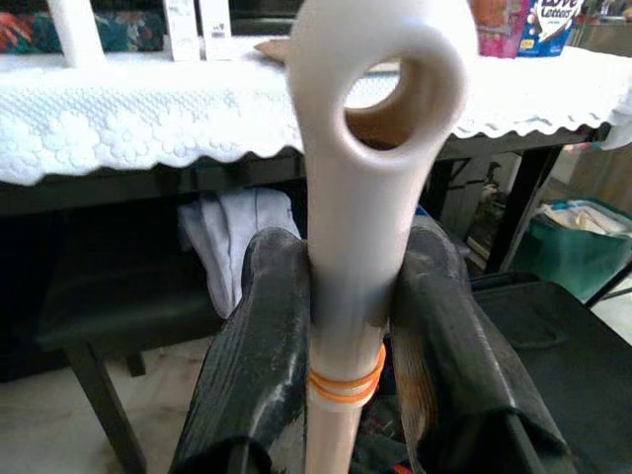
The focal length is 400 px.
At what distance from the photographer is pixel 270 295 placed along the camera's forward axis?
0.072m

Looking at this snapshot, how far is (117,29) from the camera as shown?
0.563 metres

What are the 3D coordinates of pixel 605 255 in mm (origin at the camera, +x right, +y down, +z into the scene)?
(832, 54, 1161)

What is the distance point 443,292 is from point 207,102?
474mm

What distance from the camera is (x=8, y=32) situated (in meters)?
0.521

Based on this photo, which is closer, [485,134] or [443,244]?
[443,244]

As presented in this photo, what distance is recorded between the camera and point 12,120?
422mm

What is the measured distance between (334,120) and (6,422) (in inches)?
44.66

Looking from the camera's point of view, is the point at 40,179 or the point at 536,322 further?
the point at 536,322

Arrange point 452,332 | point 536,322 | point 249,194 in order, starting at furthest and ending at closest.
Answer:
point 536,322 > point 249,194 > point 452,332

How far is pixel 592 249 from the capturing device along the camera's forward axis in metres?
1.153

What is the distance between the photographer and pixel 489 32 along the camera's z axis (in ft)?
2.239

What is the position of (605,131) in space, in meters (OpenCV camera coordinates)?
(0.558, -0.205, 0.779)

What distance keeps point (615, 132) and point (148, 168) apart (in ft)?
2.782

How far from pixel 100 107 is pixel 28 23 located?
0.212m

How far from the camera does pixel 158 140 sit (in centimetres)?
48.1

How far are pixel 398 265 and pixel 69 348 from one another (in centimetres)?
60.2

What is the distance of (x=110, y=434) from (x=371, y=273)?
2.640ft

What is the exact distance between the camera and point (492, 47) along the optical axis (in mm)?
683

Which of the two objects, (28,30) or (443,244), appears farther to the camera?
(28,30)

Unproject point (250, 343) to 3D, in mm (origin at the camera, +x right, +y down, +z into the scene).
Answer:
(-11, 16, 61)

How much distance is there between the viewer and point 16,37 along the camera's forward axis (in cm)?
52.6

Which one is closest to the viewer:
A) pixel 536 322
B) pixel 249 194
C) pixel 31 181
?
pixel 31 181
